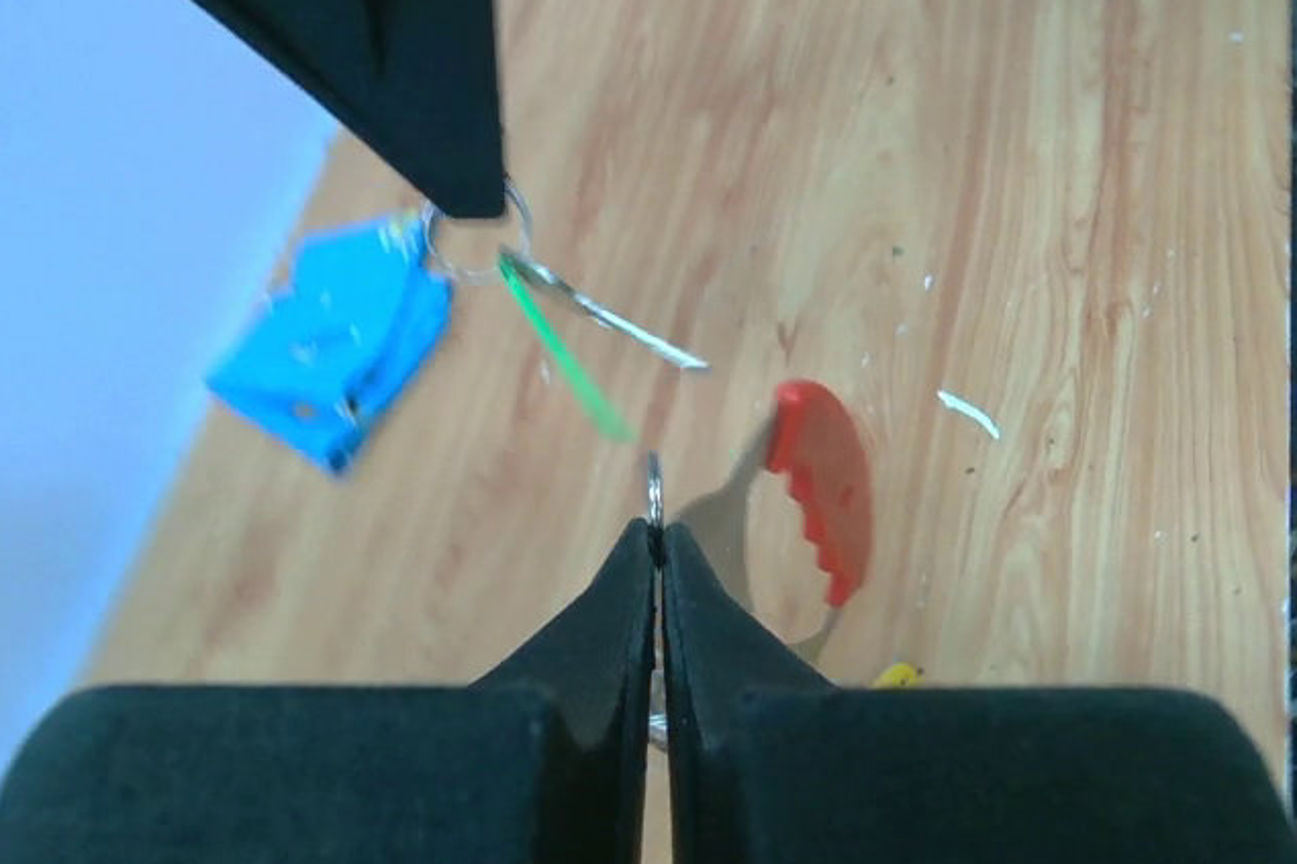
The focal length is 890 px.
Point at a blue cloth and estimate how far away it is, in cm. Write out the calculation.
Pixel: (325, 360)
Endpoints: (272, 432), (418, 225)
Span in the image = sqrt((418 - 272)^2 + (432 - 225)^2) = 253 px
Real span ≈ 17.6 cm
Depth = focal length * real span / span in the image = 890 * 17.6 / 253 = 61.9 cm
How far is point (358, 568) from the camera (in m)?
0.52
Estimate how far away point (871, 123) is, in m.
0.47
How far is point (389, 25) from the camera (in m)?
0.16
